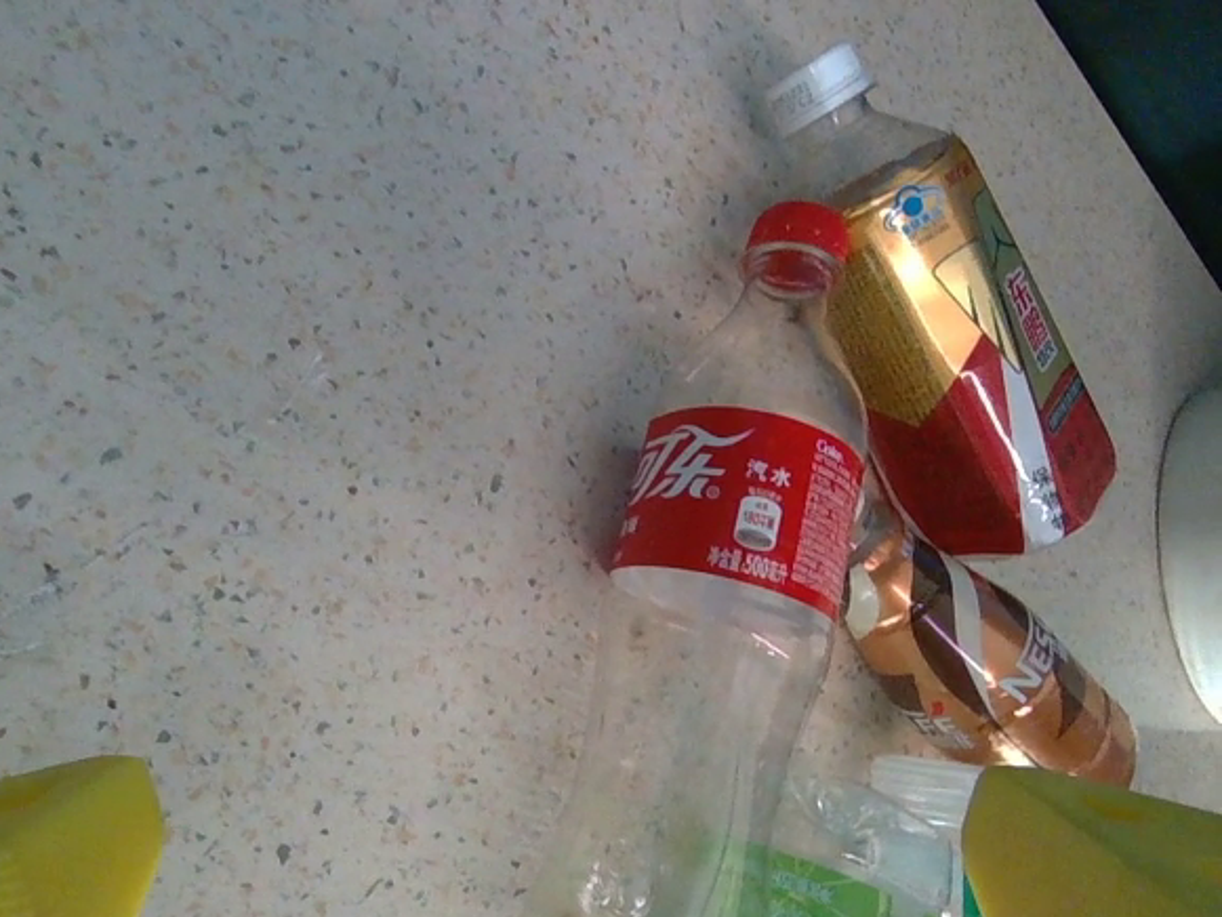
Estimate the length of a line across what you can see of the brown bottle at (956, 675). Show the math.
True span ~ 5.3 cm
Edge pixels: (912, 720), (1025, 607)
Span in pixels = sqrt((1025 - 912)**2 + (720 - 607)**2) = 160 px
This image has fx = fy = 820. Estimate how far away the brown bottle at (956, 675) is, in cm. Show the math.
Distance from the camera = focal length * true span / span in pixels = 820 * 5.3 / 160 = 27.2 cm
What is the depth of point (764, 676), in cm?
20.4
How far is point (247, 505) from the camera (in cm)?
18.8
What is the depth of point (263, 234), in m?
0.196
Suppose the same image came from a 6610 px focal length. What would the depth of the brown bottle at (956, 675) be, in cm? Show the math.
Distance from the camera = focal length * true span / span in pixels = 6610 * 5.3 / 160 = 219.0 cm
